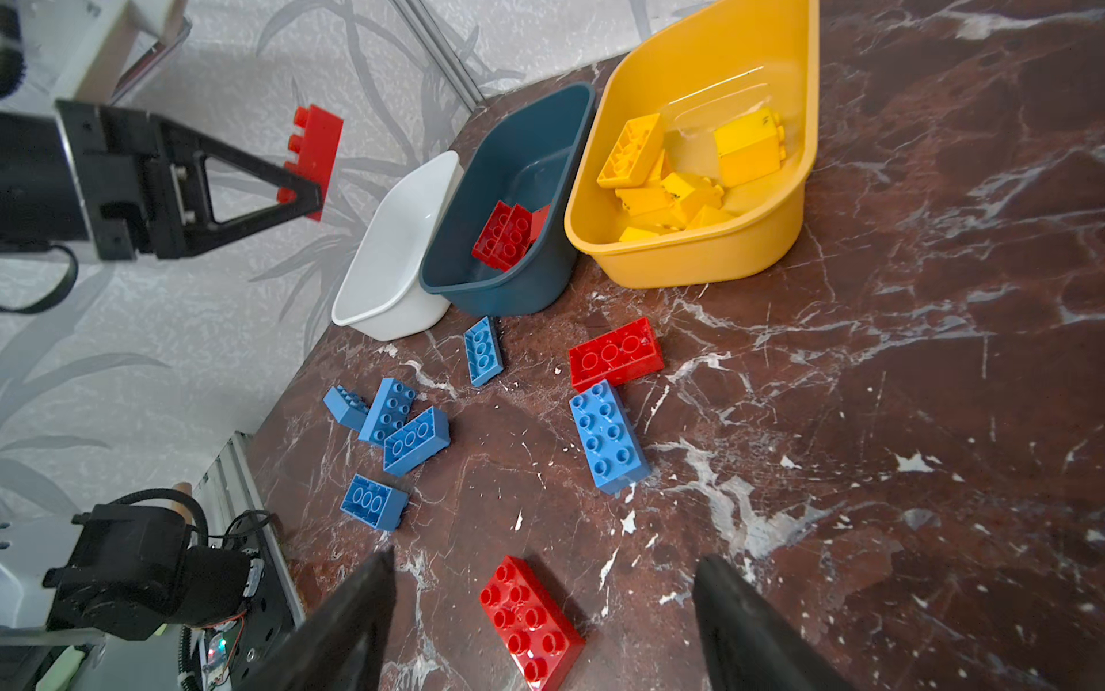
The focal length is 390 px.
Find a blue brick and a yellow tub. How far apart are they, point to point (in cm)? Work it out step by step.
Blue brick: pixel (616, 459), depth: about 23.8 cm
Yellow tub: pixel (727, 63), depth: about 36.0 cm
Gap across the image: about 33.5 cm
Depth gap = 36.0 - 23.8 = 12.2 cm
Total distance = sqrt(gap across the image^2 + depth gap^2) = sqrt(33.5^2 + 12.2^2) = 35.7 cm
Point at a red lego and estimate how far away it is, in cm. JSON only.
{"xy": [535, 629], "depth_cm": 22.3}
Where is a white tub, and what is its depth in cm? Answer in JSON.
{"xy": [397, 310], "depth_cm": 42.4}
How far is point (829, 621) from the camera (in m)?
0.173
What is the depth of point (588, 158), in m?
0.330
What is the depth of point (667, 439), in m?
0.250
